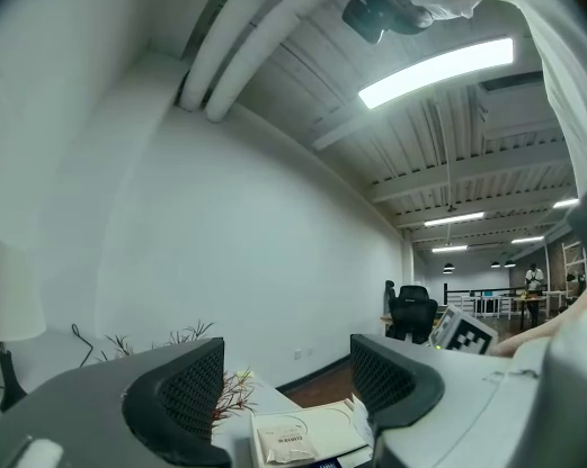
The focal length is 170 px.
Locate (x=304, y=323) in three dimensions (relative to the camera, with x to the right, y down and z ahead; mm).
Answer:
(118, 872, 1524)

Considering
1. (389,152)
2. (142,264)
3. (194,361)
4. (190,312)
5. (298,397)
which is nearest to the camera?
(194,361)

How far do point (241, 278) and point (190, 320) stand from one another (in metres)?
0.46

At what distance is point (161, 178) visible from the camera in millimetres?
910

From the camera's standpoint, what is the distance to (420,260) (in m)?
4.44

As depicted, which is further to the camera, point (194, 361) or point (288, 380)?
point (288, 380)

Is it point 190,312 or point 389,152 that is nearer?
point 190,312

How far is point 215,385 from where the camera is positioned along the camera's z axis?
7.7 centimetres

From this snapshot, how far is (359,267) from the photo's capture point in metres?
2.41

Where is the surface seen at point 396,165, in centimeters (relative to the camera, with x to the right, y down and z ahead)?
(154.6, -104.5, 230.8)

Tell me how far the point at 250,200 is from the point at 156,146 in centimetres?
80.6

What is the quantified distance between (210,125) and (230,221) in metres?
0.83

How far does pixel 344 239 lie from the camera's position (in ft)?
7.21

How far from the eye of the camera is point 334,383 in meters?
1.41

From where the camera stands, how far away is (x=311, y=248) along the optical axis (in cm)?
173.9

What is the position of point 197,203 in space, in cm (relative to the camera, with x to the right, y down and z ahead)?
(-65.0, -22.1, 105.8)

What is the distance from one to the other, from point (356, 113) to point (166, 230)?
6.190ft

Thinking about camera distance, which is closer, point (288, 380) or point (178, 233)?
point (178, 233)

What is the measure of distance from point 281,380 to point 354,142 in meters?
2.79

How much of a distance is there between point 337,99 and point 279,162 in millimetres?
904

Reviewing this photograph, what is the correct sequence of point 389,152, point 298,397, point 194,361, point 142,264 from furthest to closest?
point 389,152 > point 298,397 > point 142,264 > point 194,361

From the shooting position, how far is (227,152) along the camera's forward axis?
1259mm

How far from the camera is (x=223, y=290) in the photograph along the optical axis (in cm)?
108.0
